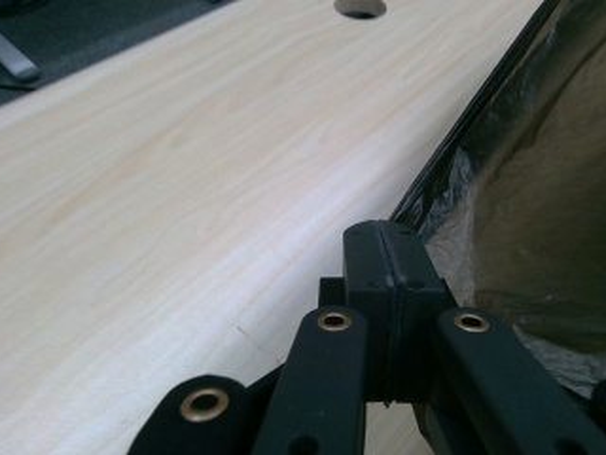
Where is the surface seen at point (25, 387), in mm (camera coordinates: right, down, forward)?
(-123, 72, 194)

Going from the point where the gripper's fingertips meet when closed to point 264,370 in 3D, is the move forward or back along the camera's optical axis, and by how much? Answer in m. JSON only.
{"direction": "forward", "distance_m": 0.083}

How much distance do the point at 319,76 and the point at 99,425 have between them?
264 millimetres

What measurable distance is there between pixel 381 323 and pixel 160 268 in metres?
0.173

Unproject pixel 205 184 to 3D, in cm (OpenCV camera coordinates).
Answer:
(-5.9, -2.6, 25.9)

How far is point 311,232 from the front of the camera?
238 mm

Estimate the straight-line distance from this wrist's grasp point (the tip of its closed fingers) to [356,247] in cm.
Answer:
0.9

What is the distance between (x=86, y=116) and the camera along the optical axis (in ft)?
0.970

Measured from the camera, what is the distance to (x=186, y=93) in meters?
0.309

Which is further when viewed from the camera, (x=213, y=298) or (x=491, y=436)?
(x=213, y=298)

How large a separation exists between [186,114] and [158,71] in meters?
0.058

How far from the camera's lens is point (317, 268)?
22.4cm

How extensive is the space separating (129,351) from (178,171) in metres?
0.114

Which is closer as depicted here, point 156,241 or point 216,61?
point 156,241

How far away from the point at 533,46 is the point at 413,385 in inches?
2.97

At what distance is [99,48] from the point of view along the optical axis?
4.779 feet

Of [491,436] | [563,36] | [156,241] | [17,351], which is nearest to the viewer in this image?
[491,436]

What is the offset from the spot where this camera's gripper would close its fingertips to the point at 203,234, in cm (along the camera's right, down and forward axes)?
(-7.6, -0.3, 12.7)

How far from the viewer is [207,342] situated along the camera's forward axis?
0.665ft

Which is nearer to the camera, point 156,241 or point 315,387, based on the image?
point 315,387

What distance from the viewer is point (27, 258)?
23.2cm

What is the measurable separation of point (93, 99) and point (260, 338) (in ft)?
0.722

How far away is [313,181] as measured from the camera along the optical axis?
26.0 cm

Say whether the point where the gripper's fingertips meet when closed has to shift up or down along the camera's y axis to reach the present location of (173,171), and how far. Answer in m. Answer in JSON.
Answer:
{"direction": "up", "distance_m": 0.042}

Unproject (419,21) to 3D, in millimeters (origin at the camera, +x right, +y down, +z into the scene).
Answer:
(107, -188, 365)

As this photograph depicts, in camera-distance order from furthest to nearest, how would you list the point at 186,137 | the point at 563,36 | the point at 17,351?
the point at 186,137 > the point at 17,351 > the point at 563,36

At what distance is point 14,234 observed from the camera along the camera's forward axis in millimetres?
241
